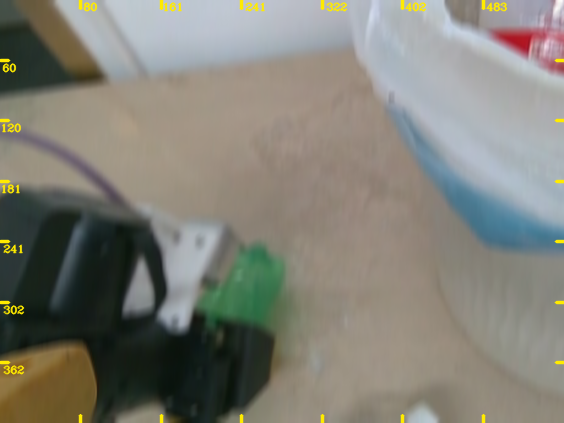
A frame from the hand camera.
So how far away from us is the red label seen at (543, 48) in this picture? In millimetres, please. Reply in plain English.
Somewhere near 186 millimeters.

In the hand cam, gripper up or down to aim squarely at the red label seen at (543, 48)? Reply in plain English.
That's a move up.

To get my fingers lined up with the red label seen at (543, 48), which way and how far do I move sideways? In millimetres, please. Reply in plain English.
For the red label seen at (543, 48): 81 millimeters to the right.

